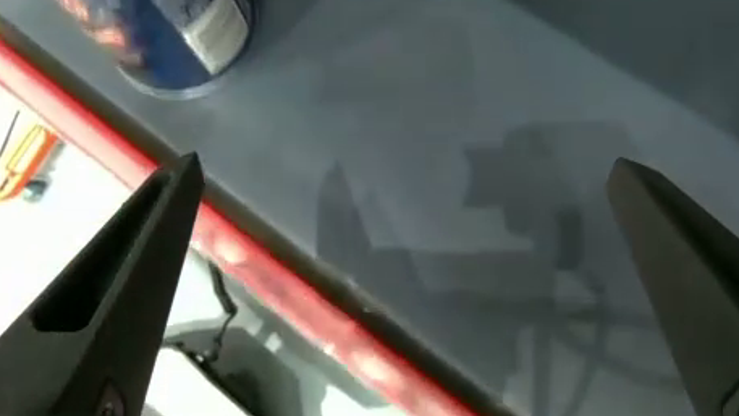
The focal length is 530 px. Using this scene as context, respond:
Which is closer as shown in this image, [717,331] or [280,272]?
[717,331]

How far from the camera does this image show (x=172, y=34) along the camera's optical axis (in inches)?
7.64

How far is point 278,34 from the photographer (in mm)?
250

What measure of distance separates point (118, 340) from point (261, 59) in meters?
0.189

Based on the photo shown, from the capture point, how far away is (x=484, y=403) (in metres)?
0.208

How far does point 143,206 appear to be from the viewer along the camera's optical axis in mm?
102

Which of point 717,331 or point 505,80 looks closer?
point 717,331

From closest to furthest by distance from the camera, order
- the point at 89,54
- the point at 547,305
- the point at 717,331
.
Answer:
1. the point at 717,331
2. the point at 547,305
3. the point at 89,54

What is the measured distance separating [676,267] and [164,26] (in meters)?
0.177

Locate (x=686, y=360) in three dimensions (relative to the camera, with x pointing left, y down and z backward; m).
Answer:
(-0.056, 0.027, -0.094)

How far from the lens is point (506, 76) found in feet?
0.783

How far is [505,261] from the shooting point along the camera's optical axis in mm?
219

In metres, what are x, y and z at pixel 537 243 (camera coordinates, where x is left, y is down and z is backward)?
(-0.070, 0.015, -0.220)

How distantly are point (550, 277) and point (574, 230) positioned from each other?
2.3cm

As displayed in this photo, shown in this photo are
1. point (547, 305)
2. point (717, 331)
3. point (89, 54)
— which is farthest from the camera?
point (89, 54)

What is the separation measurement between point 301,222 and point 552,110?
0.121 metres

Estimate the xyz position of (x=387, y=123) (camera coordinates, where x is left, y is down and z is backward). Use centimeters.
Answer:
(-0.8, -3.8, -23.6)

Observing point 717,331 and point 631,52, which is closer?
point 717,331

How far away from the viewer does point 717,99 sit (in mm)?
230

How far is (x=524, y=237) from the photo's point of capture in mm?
221

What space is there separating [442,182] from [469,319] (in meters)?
0.059

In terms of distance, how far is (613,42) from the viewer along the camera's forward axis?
0.785 feet
